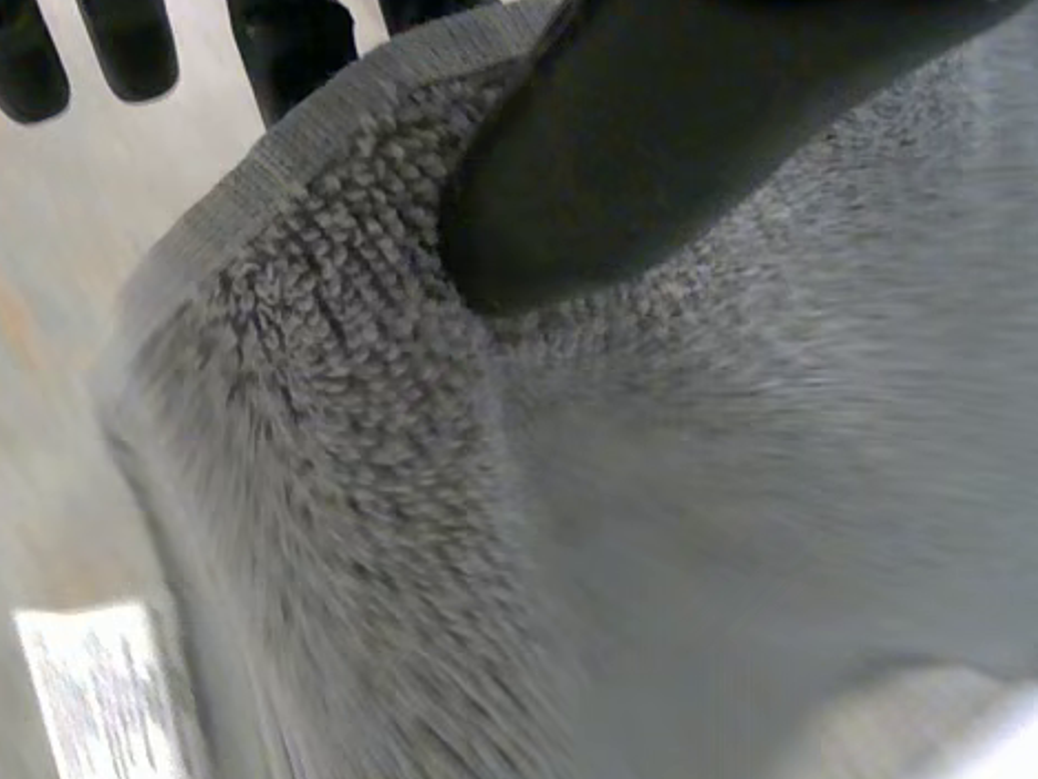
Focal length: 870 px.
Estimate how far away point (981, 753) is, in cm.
55.2
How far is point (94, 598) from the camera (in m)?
0.54
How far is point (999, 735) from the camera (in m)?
0.56
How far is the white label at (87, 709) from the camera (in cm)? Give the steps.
Physical size ≈ 7.8 cm
Edges: (42, 722), (170, 686)
Size in the image = √((170 - 42)² + (722 - 686)²) = 133 px
Distance from the camera = focal length × physical size / size in the image = 870 × 7.8 / 133 = 51.0 cm
